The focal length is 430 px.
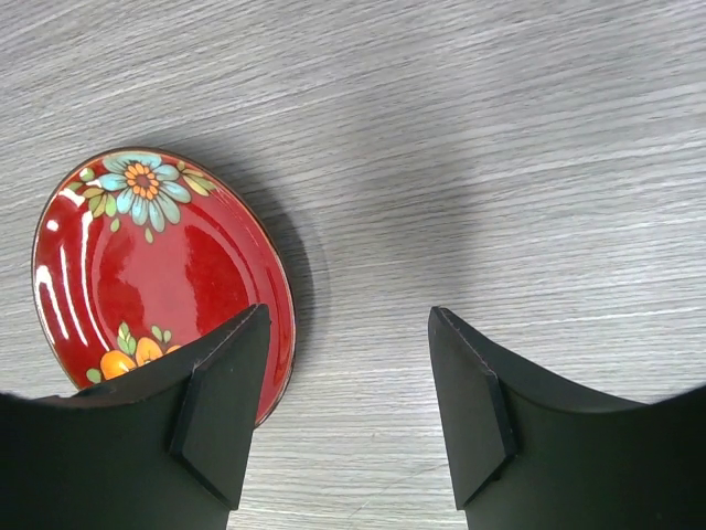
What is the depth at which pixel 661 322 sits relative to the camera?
6.77 inches

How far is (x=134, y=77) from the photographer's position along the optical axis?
0.21 metres

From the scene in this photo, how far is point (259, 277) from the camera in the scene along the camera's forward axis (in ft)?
0.67

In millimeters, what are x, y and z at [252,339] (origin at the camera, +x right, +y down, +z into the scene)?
(-30, 22, 125)

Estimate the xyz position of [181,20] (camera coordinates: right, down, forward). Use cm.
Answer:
(-8.0, -11.3, 19.9)

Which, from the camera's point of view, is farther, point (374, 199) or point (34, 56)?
point (34, 56)

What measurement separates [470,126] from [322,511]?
0.21 m

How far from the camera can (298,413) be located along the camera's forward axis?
0.23 meters

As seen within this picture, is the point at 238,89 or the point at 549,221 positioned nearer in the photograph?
the point at 549,221

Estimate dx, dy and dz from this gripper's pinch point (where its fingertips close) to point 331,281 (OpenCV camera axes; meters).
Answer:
(-0.008, -0.010, 0.058)

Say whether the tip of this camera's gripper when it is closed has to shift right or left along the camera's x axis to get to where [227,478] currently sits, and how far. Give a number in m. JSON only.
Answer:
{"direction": "left", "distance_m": 0.028}

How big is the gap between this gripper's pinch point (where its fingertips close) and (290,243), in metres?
0.07

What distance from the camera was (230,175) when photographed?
209mm

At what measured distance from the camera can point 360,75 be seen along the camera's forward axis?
0.598 ft

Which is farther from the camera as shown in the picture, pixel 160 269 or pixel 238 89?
pixel 160 269

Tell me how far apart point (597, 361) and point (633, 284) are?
3.6 cm

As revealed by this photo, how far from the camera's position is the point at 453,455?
0.11 meters

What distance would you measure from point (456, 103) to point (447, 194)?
0.121 ft

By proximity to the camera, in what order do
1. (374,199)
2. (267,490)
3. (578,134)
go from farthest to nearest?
(267,490) → (374,199) → (578,134)

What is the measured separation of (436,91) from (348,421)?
16.3 centimetres

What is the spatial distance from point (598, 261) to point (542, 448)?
0.14 metres

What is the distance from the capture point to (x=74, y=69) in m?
0.22

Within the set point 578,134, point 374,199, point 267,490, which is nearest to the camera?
point 578,134

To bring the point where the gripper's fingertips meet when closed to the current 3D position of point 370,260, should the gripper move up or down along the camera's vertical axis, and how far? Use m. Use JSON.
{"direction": "up", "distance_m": 0.020}

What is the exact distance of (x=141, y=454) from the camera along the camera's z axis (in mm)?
62

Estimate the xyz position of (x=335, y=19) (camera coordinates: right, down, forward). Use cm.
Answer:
(-0.8, -10.3, 18.0)

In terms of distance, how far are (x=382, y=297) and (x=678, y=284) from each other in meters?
0.12
